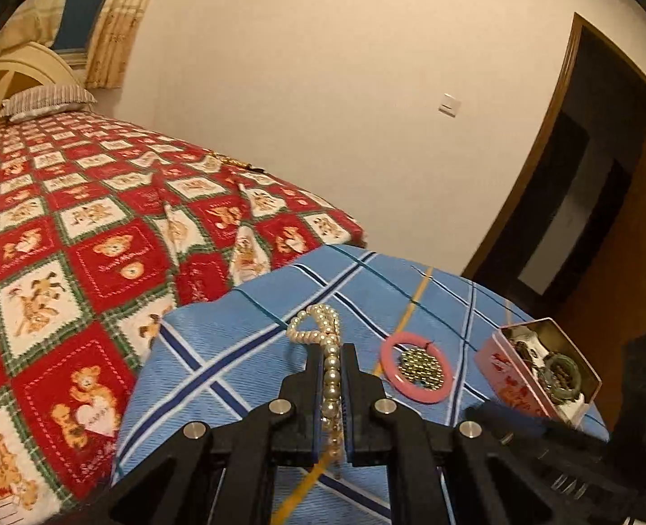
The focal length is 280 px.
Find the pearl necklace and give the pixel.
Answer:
(321, 331)

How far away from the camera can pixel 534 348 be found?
12.42 inches

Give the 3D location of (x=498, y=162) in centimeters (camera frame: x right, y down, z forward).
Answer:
(80.3, -47.6, 103.6)

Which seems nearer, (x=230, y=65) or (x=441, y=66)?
(x=441, y=66)

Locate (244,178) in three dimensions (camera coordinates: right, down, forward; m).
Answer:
(-0.143, -0.156, 0.478)

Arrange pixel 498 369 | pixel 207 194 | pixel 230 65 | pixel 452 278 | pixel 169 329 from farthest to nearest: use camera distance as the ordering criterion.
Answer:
pixel 230 65
pixel 452 278
pixel 207 194
pixel 498 369
pixel 169 329

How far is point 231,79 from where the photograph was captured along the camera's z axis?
4.431 feet

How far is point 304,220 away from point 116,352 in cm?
31.6

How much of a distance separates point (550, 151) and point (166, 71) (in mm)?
3494

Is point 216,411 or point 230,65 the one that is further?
point 230,65

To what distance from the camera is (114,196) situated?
0.885ft

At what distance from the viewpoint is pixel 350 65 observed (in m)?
1.119

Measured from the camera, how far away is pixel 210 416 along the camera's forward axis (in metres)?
0.114

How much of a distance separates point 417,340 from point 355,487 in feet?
0.527

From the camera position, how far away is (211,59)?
4.373 feet

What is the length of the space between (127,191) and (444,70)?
1.326 m

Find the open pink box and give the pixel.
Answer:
(537, 371)

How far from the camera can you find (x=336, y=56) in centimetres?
111.7

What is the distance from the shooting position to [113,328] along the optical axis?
0.150 metres
